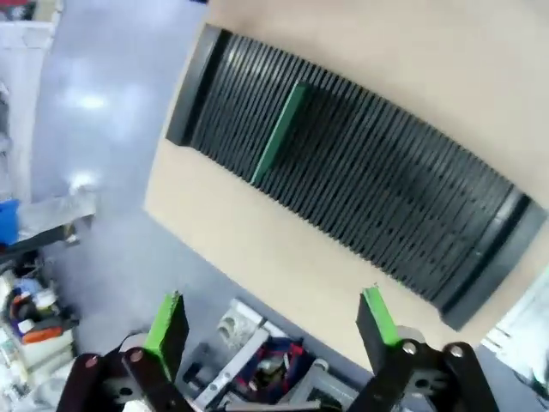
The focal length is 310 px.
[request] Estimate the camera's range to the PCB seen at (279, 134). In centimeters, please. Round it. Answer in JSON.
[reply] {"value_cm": 37}
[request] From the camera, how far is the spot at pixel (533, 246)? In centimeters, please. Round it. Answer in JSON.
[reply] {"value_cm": 29}
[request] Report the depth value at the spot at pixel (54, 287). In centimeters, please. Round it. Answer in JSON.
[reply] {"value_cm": 286}
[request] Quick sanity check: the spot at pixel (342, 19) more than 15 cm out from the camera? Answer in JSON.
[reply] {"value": true}
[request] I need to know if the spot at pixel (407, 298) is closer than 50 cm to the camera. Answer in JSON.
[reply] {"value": true}
